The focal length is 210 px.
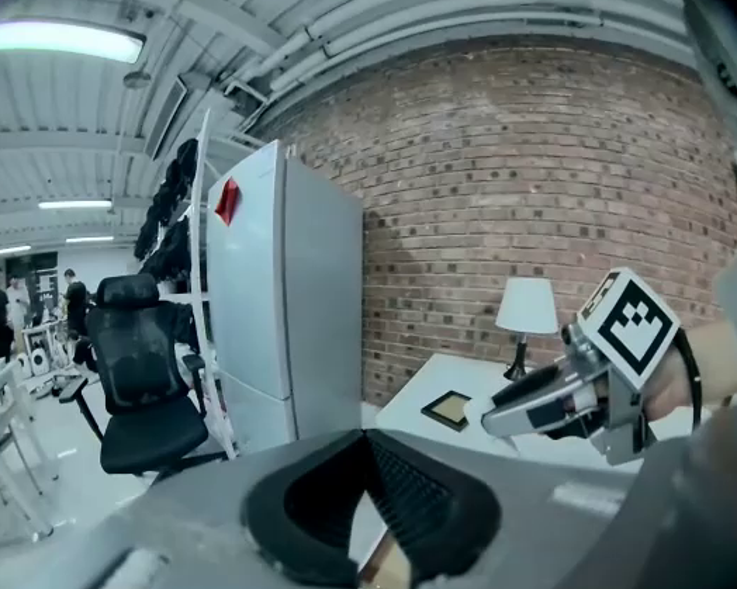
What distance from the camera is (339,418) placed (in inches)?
35.78

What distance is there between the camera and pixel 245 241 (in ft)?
2.102

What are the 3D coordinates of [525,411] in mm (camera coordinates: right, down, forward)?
(135, 94, 142)

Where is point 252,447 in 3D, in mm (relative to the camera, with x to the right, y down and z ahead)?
(-549, 721, 767)

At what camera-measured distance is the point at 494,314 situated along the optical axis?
0.837 meters

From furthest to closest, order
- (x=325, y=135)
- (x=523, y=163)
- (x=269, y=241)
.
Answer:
1. (x=325, y=135)
2. (x=523, y=163)
3. (x=269, y=241)

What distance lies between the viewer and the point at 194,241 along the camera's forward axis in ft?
2.548

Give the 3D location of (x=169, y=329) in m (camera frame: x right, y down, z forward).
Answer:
(-1.064, 0.161, 0.858)

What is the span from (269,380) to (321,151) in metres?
1.340

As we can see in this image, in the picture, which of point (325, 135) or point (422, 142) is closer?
point (422, 142)

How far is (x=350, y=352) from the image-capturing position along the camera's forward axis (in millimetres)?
989

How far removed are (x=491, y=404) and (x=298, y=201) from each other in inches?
28.86

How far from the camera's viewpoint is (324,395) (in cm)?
80.6

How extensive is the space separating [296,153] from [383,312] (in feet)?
3.859

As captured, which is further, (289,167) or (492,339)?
(492,339)

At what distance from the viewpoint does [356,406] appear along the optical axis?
3.465 feet

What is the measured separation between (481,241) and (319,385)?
0.901 m

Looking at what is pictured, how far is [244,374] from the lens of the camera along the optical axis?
2.318 feet

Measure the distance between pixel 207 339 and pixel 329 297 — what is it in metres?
0.710

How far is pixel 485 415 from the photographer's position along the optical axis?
17.3 centimetres

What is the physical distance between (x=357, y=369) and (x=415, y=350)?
1.022ft

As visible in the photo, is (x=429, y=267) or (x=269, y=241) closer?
(x=269, y=241)

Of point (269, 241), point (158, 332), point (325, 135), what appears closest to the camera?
point (269, 241)
